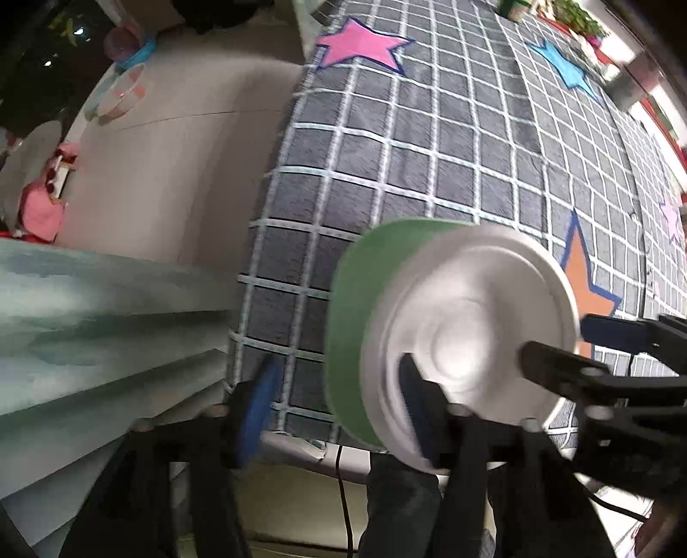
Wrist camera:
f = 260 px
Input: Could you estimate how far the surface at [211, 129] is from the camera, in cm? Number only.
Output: 79.1
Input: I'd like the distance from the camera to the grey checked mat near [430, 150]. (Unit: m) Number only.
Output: 0.220
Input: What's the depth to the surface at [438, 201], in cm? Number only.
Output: 21.8
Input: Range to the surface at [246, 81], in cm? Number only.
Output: 81.1
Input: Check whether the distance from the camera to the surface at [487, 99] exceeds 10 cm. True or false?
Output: true
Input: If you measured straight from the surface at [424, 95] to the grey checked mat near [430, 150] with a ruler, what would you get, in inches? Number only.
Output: 3.1
